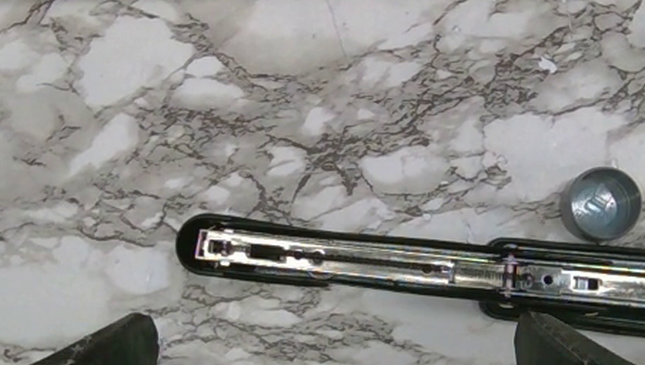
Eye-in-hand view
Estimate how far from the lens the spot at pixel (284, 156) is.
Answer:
30.0 centimeters
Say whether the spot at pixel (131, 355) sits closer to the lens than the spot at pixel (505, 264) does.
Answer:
yes
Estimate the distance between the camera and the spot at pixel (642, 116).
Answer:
28.1 centimeters
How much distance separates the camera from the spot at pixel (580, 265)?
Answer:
24.8 centimeters
